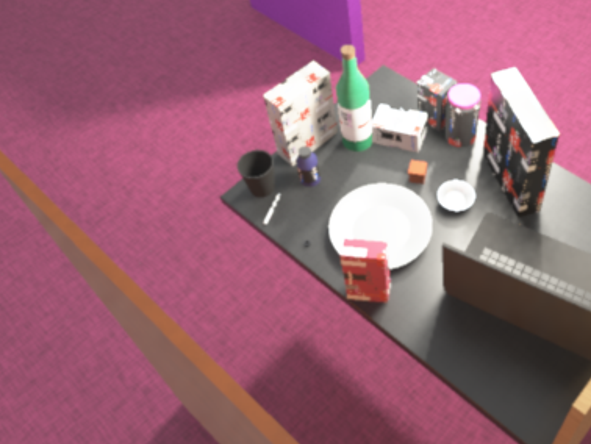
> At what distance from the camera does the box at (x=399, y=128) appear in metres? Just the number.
1.60
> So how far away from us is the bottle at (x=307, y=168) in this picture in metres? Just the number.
1.56
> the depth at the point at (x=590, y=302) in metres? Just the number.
1.34
